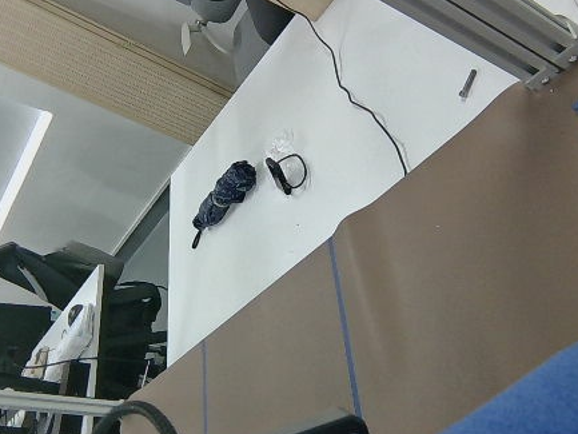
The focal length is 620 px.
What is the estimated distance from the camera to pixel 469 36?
57.2 cm

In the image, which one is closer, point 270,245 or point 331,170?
point 331,170

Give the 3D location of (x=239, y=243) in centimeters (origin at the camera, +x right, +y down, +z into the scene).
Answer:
(-11.0, 5.9, 137.2)

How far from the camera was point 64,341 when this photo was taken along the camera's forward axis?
2256 millimetres

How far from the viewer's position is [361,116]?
3.601 feet

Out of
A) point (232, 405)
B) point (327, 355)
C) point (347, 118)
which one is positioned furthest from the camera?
point (347, 118)

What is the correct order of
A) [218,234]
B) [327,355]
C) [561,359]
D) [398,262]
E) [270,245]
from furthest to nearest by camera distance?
[218,234] > [270,245] > [327,355] > [398,262] > [561,359]

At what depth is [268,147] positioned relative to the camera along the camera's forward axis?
1.37m

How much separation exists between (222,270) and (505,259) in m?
0.86

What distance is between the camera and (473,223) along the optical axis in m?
0.68

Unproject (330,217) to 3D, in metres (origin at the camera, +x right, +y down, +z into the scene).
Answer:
(0.074, 0.000, 1.103)

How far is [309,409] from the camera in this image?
33.46 inches

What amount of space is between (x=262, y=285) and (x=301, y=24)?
589 mm

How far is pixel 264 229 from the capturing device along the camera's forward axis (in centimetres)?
128.9

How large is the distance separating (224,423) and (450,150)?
59.4 centimetres

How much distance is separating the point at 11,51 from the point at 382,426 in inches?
101.48

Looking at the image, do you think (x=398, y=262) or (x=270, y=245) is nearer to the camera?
(x=398, y=262)

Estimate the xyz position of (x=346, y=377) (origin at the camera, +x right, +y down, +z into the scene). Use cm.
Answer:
(7.4, 20.7, 79.9)

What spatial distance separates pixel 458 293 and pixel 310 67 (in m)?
0.75

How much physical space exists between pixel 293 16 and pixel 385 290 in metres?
0.90

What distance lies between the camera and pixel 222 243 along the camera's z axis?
1444mm

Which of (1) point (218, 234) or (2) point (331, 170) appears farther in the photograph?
(1) point (218, 234)

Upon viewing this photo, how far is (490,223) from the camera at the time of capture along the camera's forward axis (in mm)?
660
